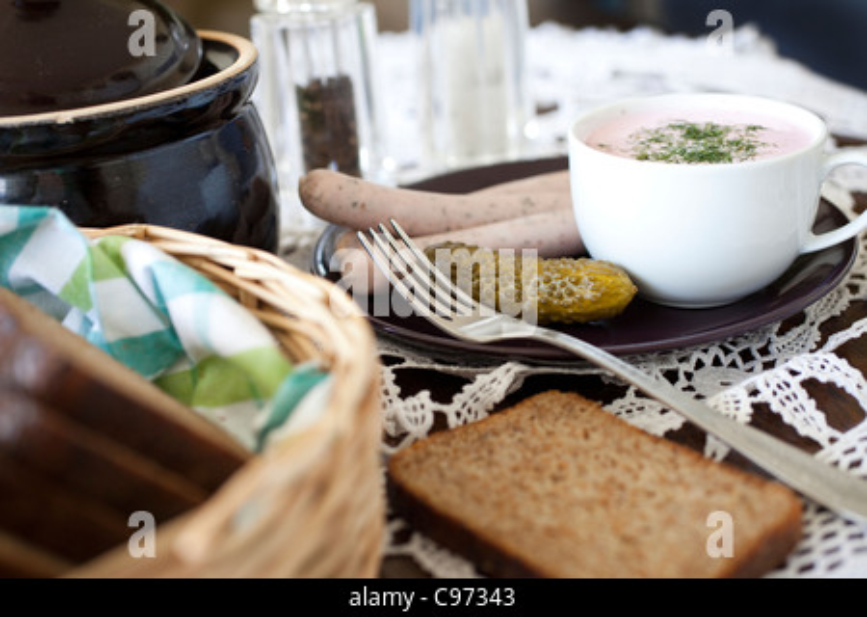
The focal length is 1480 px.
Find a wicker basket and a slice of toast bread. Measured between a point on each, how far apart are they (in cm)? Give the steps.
Wicker basket: at (295, 473), depth: about 34.4 cm
Slice of toast bread: at (590, 500), depth: about 42.0 cm
Gap in the image plane: about 7.8 cm
Depth gap = 42.0 - 34.4 = 7.6 cm
Straight-line distance = sqrt(gap in the image plane^2 + depth gap^2) = sqrt(7.8^2 + 7.6^2) = 10.9 cm
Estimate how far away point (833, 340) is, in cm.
50.7
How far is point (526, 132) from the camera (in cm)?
74.3
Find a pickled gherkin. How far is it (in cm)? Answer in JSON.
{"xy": [536, 284], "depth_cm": 50.5}
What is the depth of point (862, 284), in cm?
54.6
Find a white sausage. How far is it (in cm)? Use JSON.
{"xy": [415, 205], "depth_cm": 57.0}
